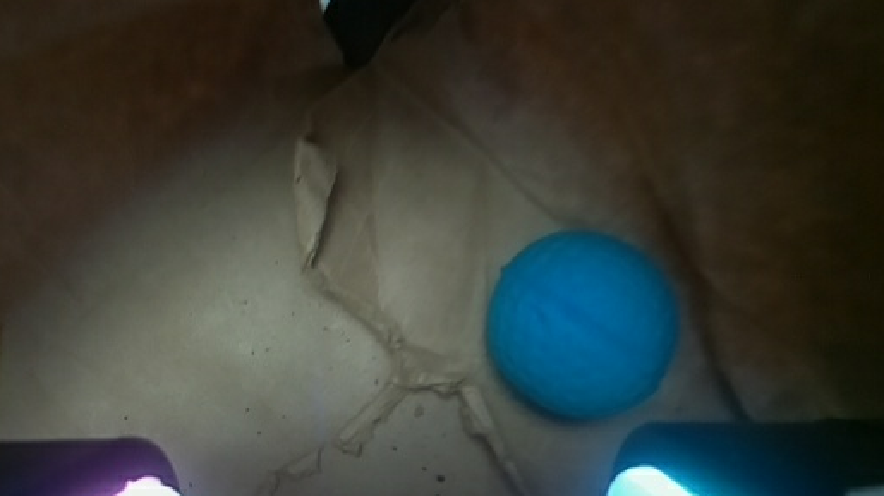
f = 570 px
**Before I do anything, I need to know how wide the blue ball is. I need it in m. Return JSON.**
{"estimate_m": 0.041}

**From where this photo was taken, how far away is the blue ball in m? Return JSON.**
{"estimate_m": 0.118}

